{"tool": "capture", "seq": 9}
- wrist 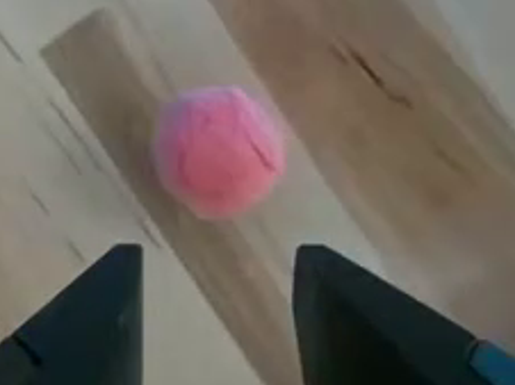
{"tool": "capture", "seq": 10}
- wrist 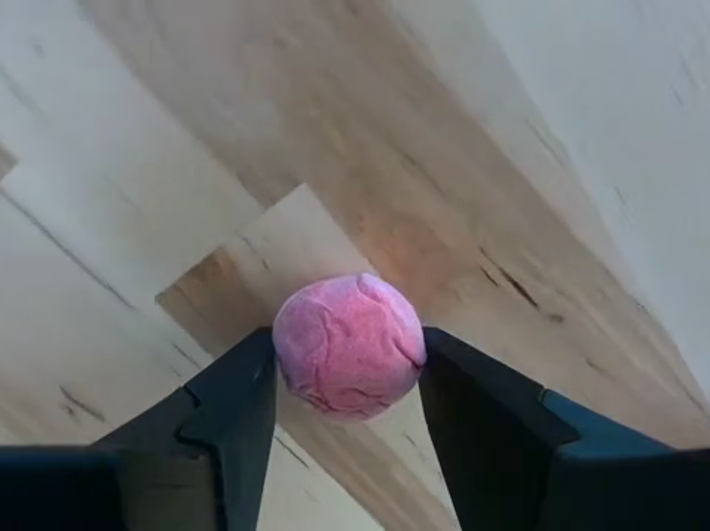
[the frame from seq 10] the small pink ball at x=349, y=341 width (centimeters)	3.0
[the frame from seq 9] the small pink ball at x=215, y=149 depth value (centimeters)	17.3
